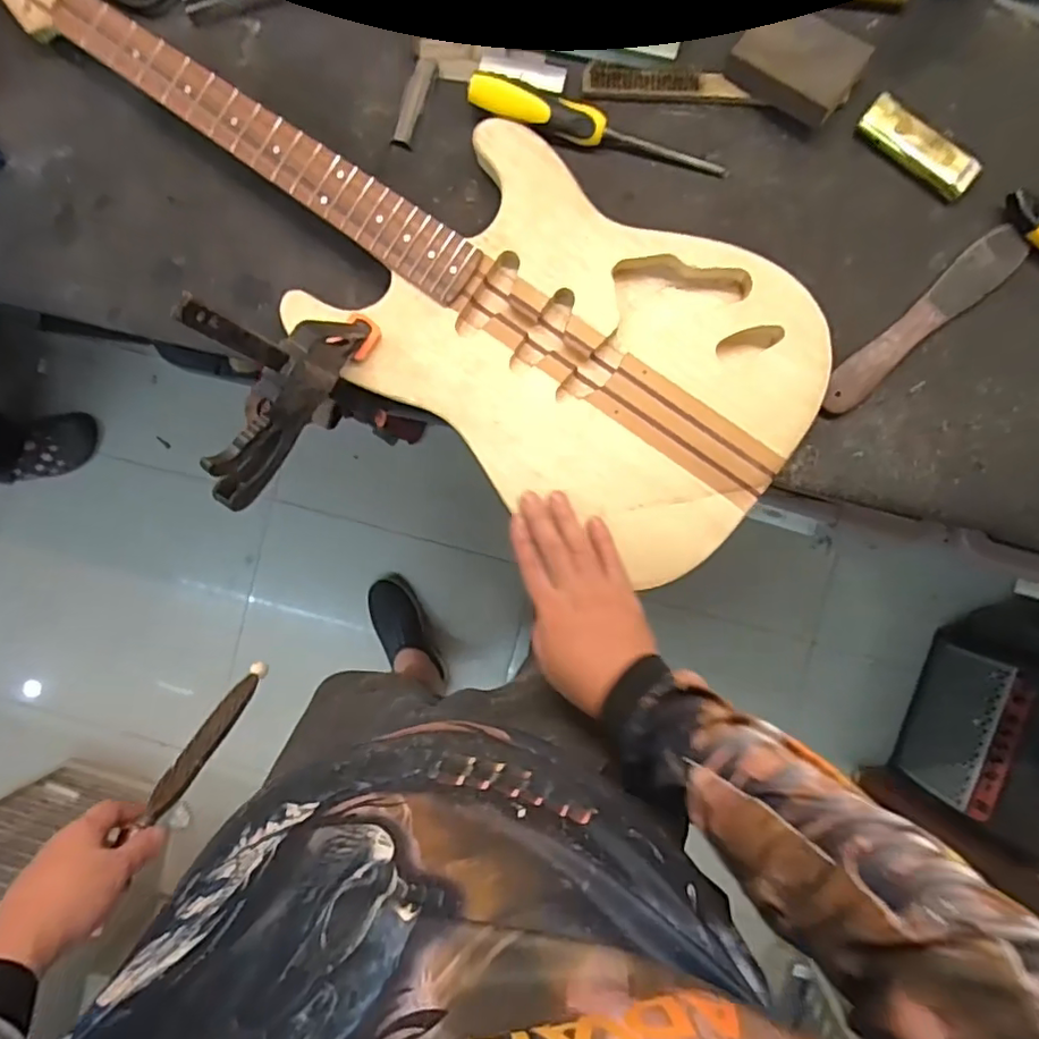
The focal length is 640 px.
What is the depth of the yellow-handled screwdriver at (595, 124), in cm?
57.6
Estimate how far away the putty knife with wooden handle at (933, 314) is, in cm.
56.7
